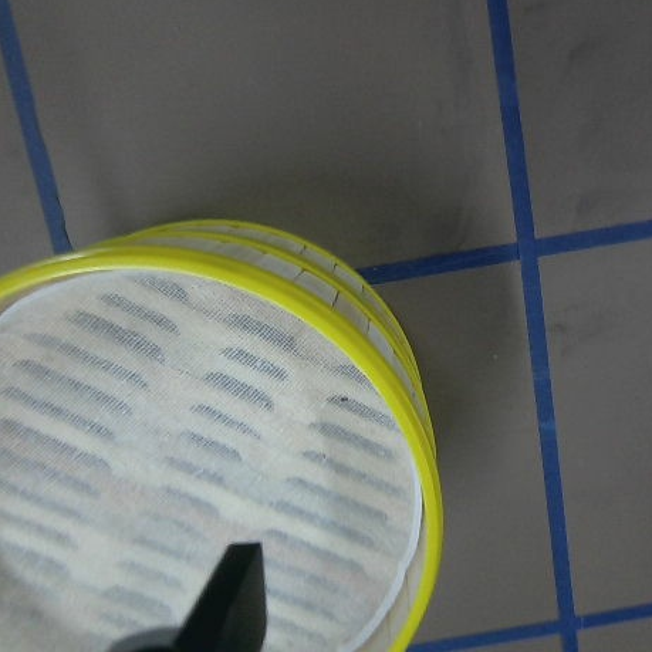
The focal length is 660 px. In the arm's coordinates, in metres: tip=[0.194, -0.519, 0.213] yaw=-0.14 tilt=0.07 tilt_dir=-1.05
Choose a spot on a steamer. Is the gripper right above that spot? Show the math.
Steamer: pixel (196, 455)
Where the gripper would land: (430, 418)
Offset right in the picture ~ -0.100 m
Offset up in the picture ~ -0.019 m
Picture right, in the arm's axes = (cos(yaw), sin(yaw)) = (cos(-0.14), sin(-0.14)) = (0.990, -0.140)
Picture up, in the arm's axes = (-sin(yaw), cos(yaw)) = (0.140, 0.990)
Move = offset right * picture right + offset up * picture up = -0.100 * (0.990, -0.140) + (-0.019) * (0.140, 0.990) = (-0.102, -0.005) m
Goal = tip + move = (0.194, -0.519) + (-0.102, -0.005) = (0.092, -0.524) m
Distance to move = sqrt((-0.102)**2 + (-0.005)**2) = 0.102 m
Lined up (within 0.02 m)? 0.102 >= 0.02, so no
